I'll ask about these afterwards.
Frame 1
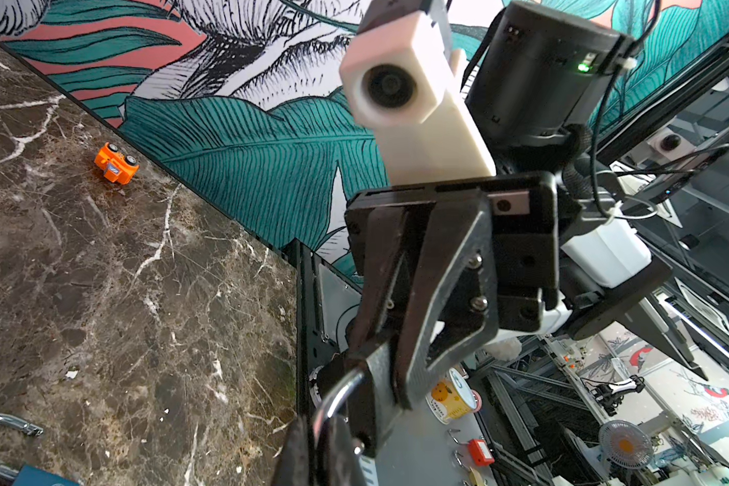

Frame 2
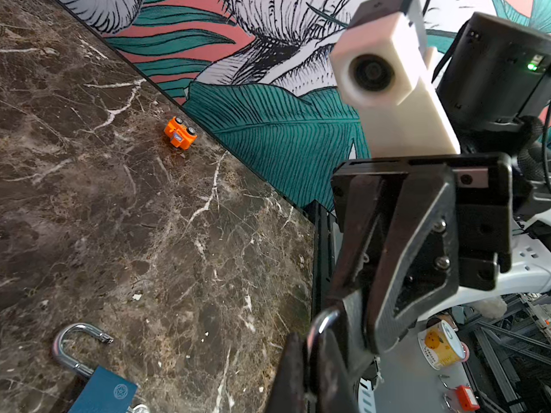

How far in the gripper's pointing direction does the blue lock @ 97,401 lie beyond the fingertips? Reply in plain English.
5.8 cm more.

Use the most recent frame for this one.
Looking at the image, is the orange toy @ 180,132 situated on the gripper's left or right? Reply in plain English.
Left!

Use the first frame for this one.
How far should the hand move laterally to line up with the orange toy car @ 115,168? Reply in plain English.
23.1 cm left, more or less.

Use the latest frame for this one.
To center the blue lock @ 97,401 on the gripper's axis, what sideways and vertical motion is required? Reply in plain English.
Adjust 14.8 cm left and 13.4 cm down.

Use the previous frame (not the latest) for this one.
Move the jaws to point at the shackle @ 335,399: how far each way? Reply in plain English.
The move is 0.6 cm right and 0.2 cm up.

